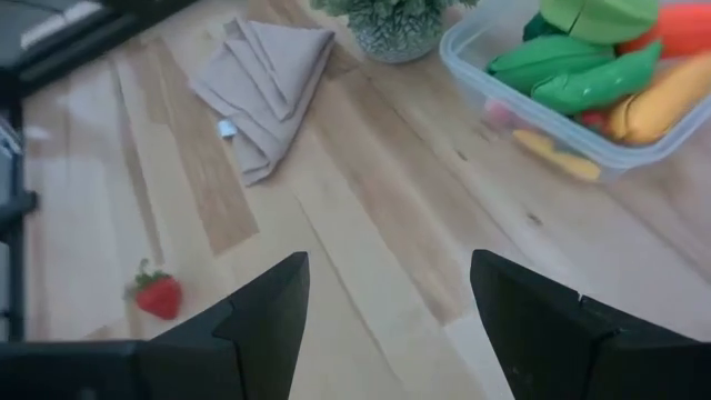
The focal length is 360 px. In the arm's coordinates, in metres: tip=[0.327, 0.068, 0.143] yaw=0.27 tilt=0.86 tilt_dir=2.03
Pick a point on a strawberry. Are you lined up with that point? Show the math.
Strawberry: at (158, 295)
Spot straight below the gripper: (422, 335)
Offset right in the picture ≈ -0.204 m
Offset up in the picture ≈ 0.032 m
Picture right, in the arm's axes = (cos(yaw), sin(yaw)) = (cos(0.27), sin(0.27)) = (0.964, 0.267)
Picture up, in the arm's axes = (-sin(yaw), cos(yaw)) = (-0.267, 0.964)
Move = offset right × picture right + offset up × picture up = -0.204 × (0.964, 0.267) + 0.032 × (-0.267, 0.964) = (-0.205, -0.024) m
Target = tip + move = (0.327, 0.068) + (-0.205, -0.024) = (0.122, 0.044) m
Length of the move = √((-0.205)² + (-0.024)²) = 0.206 m
Lined up (within 0.02 m)? 0.206 ≥ 0.02, so no
